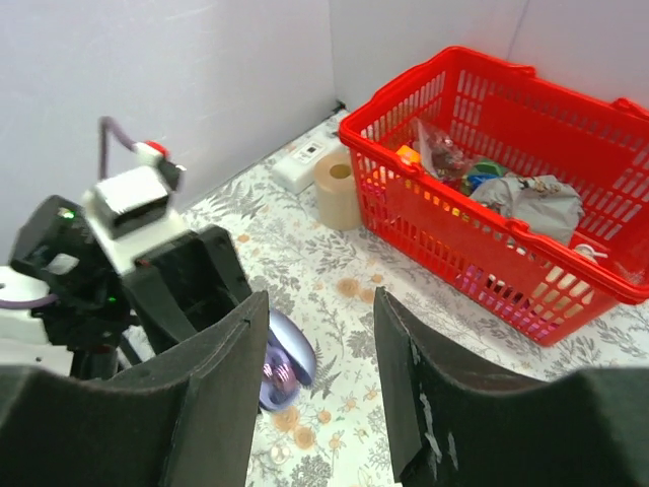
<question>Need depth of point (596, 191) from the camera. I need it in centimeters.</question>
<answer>67.0 centimeters</answer>
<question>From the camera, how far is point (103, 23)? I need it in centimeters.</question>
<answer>59.2 centimeters</answer>
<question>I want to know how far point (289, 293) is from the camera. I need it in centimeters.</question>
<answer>70.7 centimeters</answer>
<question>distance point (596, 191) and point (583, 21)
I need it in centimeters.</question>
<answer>26.7 centimeters</answer>
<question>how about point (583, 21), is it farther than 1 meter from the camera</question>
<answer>no</answer>
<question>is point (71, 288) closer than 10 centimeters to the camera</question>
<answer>no</answer>
